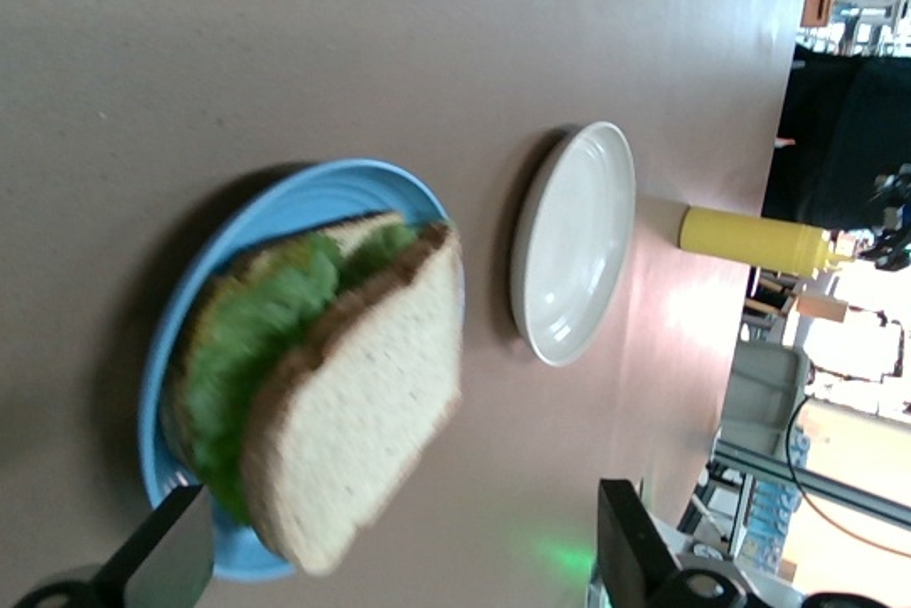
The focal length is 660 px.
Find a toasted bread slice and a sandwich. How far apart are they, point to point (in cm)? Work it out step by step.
Toasted bread slice: at (349, 410), depth ≈ 26.9 cm
Sandwich: at (312, 384), depth ≈ 24.9 cm
Gap in the image plane ≈ 1.8 cm
Depth gap = 26.9 − 24.9 = 2.0 cm
Distance = √(gap in the image plane² + depth gap²) = √(1.8² + 2.0²) = 2.7 cm
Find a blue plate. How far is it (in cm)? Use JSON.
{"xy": [327, 192], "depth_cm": 30.8}
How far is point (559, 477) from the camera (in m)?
0.681
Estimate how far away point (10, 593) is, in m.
0.230
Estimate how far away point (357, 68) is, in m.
0.318
